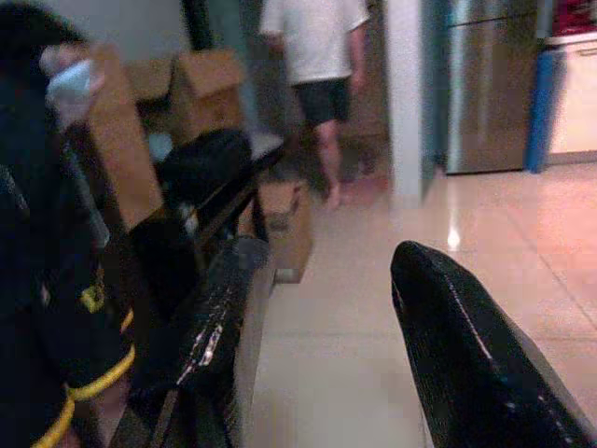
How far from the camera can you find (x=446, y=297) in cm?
7.3

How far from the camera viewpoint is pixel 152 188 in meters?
0.986

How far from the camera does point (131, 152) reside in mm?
922

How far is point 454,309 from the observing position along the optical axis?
6.9cm

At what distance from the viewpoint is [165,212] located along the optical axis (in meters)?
0.972

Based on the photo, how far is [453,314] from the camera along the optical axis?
0.224ft
